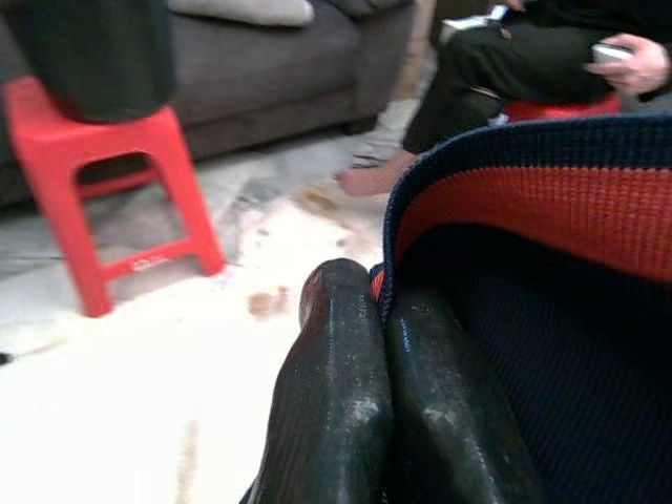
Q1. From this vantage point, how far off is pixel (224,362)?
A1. About 89.6 cm.

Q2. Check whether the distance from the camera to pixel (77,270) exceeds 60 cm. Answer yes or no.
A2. Yes.

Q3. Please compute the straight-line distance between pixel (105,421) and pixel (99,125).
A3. About 55.8 cm.

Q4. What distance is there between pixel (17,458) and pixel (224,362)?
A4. About 37.9 cm.

